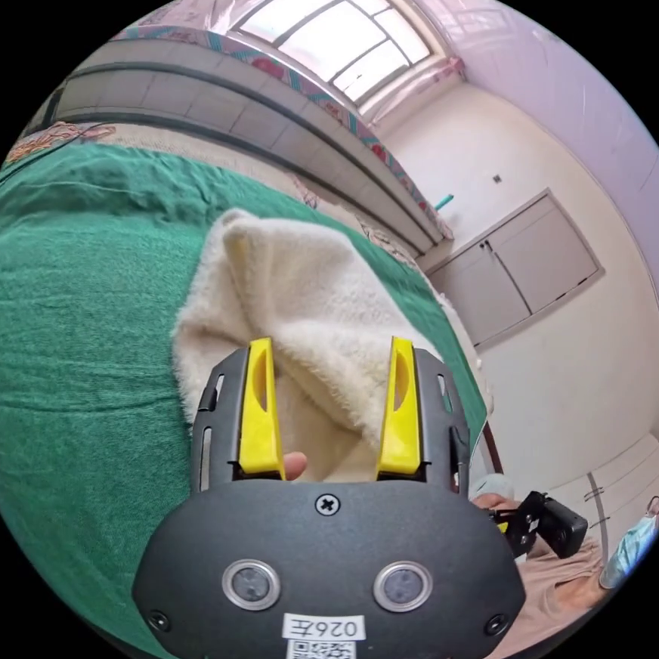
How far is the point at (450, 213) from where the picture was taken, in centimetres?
222.3 cm
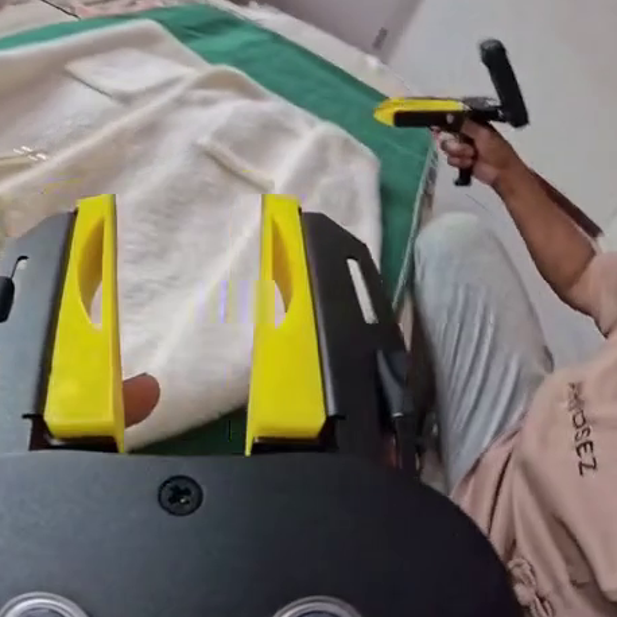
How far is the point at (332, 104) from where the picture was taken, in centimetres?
80.7 cm
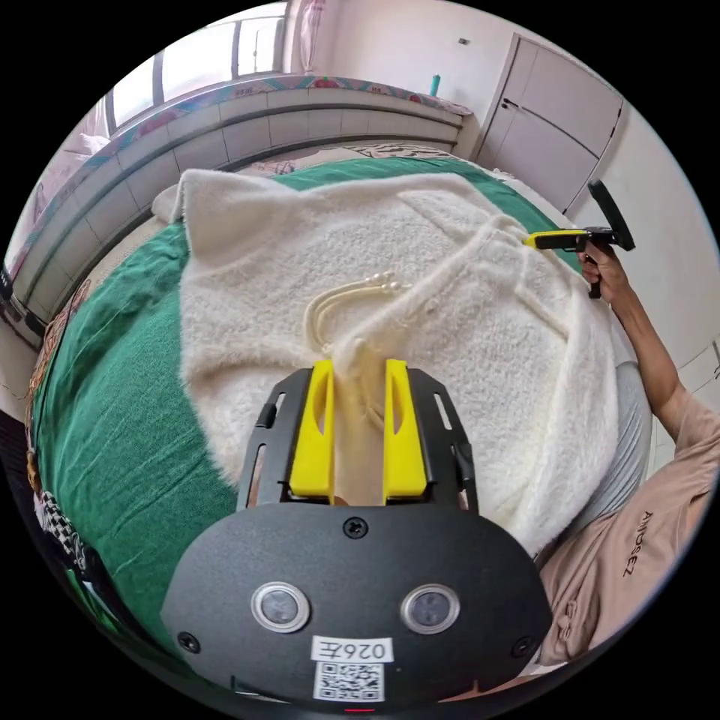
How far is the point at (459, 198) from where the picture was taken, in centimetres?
35.3 cm
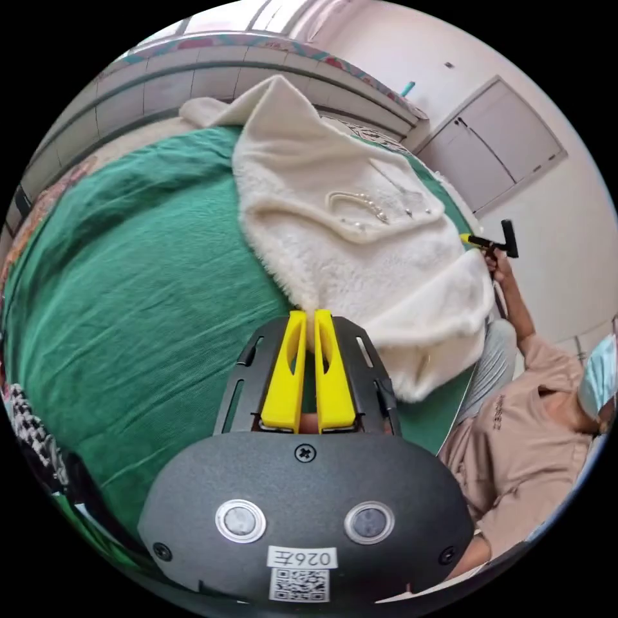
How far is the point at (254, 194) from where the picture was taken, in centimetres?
20.8 cm
